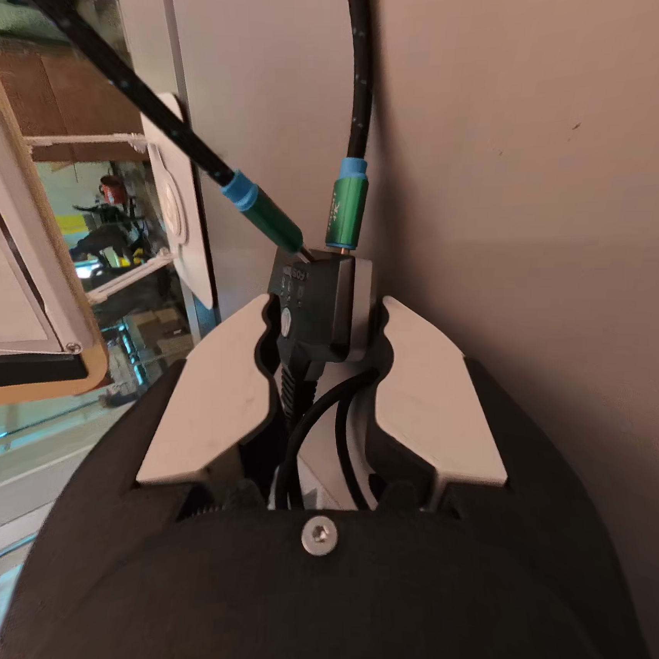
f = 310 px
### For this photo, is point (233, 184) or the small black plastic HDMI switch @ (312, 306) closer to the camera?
point (233, 184)

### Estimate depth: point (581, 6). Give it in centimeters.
roughly 6.8cm

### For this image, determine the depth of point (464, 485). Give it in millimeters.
roughly 62mm

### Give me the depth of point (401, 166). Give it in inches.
roughly 4.6in

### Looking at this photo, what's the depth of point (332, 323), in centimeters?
roughly 11.2cm

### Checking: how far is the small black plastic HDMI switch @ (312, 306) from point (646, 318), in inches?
roughly 3.8in

